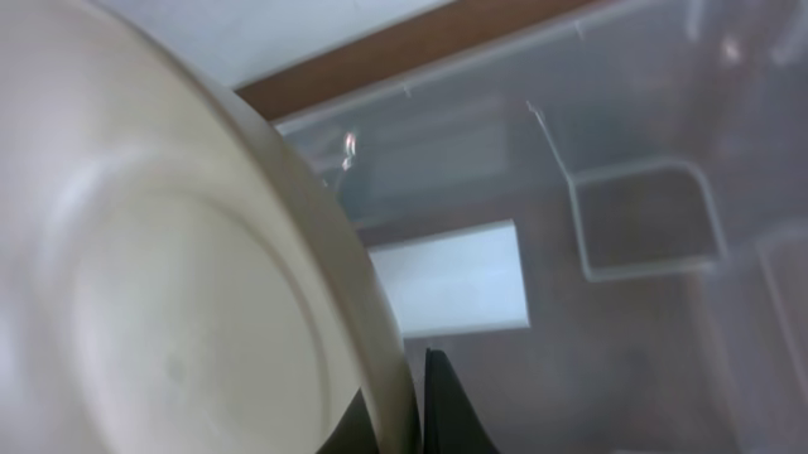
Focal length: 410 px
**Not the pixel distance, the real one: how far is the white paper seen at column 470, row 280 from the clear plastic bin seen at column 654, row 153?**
14.6 cm

